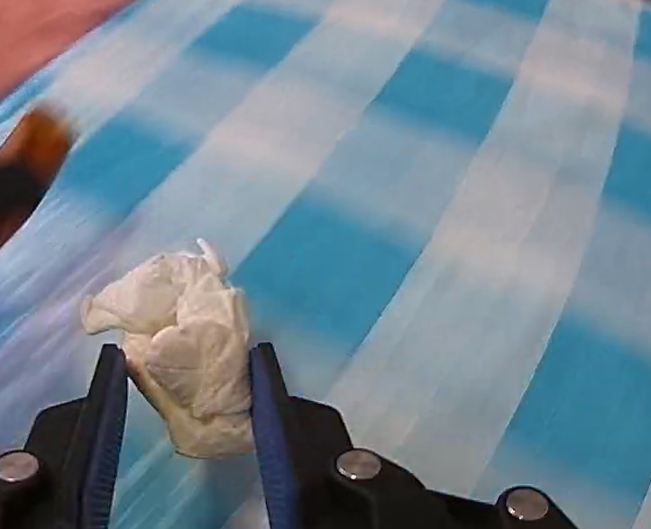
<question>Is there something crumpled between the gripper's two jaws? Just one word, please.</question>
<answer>Yes</answer>
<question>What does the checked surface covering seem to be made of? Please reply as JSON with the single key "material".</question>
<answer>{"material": "fabric"}</answer>
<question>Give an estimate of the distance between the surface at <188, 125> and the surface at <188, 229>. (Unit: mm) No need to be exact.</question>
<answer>64</answer>
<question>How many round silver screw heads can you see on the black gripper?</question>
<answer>There are three round silver screw heads visible on the gripper.</answer>
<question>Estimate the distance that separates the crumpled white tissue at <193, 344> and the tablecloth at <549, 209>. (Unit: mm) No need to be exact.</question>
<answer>157</answer>
